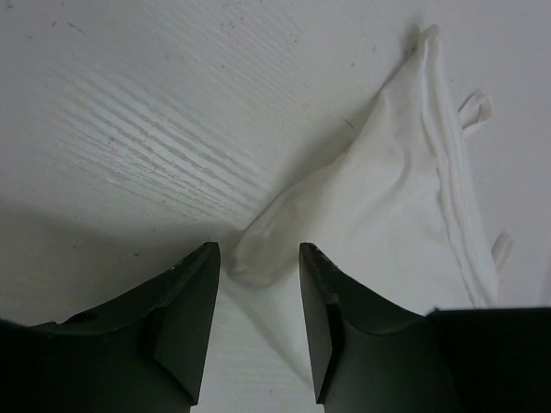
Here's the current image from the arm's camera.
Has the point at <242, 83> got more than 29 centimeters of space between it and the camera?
nope
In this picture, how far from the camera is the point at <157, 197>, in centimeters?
about 13.5 centimeters
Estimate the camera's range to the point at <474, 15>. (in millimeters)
about 262 millimeters
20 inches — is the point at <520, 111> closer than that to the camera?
yep
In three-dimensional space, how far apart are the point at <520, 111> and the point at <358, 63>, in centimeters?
about 24.2 centimeters
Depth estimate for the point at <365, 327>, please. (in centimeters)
about 6.3 centimeters
